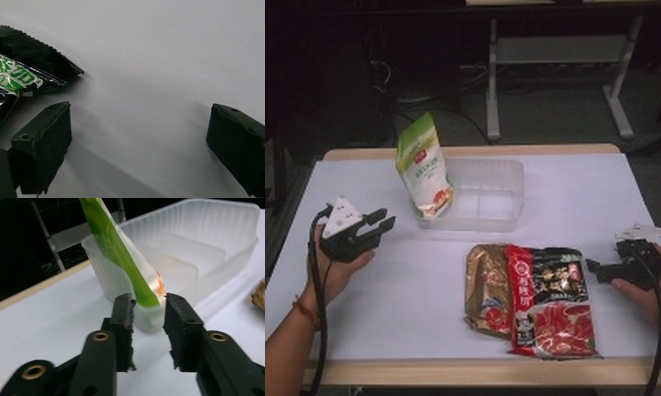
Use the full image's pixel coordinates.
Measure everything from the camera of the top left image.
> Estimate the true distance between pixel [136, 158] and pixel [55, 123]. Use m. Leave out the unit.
0.048
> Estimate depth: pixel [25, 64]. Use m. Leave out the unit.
0.096
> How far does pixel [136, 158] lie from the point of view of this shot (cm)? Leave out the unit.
9.7
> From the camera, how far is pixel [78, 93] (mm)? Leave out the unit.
113
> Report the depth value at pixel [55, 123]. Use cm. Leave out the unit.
7.0
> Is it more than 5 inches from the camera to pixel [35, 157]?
Nope
